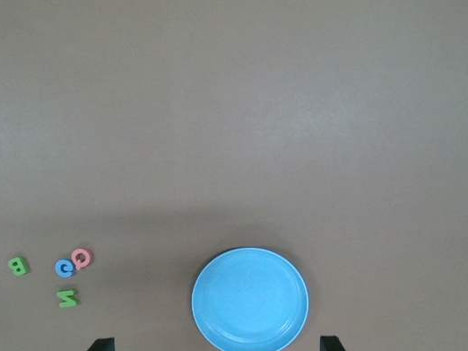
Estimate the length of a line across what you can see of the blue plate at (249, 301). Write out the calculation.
True size: about 19.9 cm
Edges: (191, 302), (308, 302)
Size in pixels = 308 - 191 = 117 px
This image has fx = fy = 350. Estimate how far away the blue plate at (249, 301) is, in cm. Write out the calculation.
Distance = focal length * true size / size in pixels = 350 * 19.9 / 117 = 59.5 cm
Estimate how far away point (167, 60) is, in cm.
54.8
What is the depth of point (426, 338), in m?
0.61
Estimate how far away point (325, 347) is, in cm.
14.5
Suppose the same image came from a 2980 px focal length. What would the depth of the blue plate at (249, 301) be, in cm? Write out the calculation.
Distance = focal length * true size / size in pixels = 2980 * 19.9 / 117 = 506.9 cm
